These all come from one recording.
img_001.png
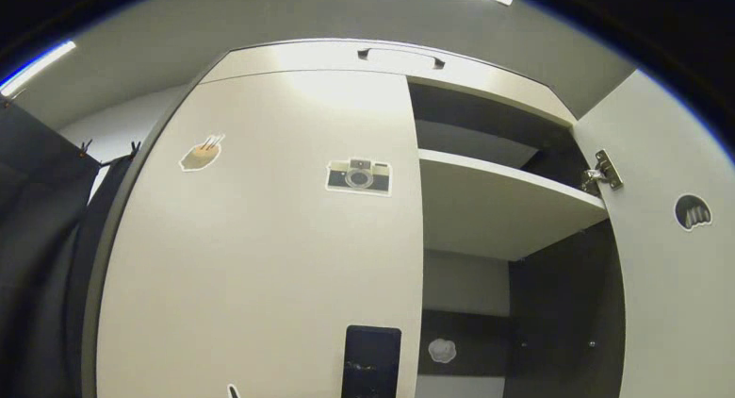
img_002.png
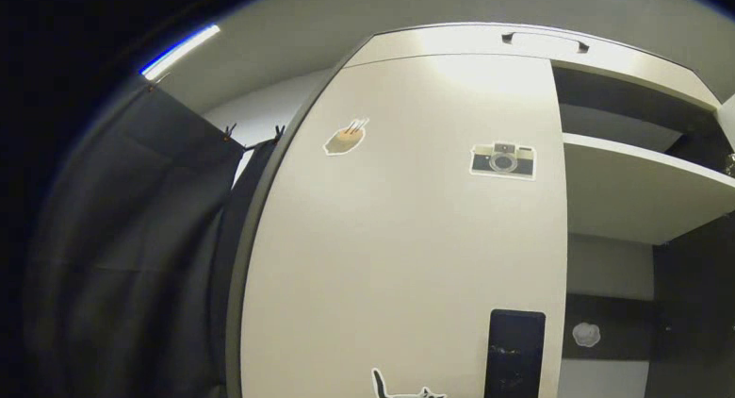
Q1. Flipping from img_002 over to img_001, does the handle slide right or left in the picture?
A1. left

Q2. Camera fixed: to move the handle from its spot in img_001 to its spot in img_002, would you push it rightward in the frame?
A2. yes

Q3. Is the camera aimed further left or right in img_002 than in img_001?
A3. left

